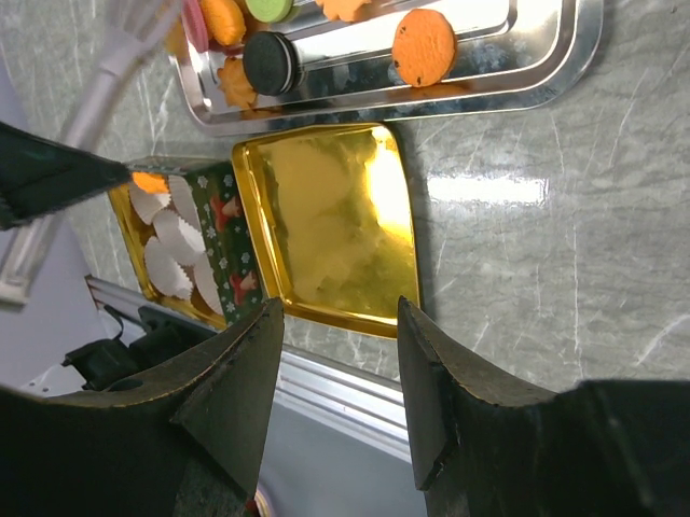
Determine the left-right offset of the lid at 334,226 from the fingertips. Seen from the wrist camera, the lid at 334,226 is offset from the fingertips by 0.012 m left.
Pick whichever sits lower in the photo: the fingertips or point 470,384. In the photo, point 470,384 appears lower than the fingertips.
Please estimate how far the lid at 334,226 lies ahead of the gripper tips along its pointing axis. The approach depth from the fingertips to the lid at 334,226 is about 0.172 m.
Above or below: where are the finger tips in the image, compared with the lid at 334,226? The finger tips appear below the lid at 334,226 in the image.
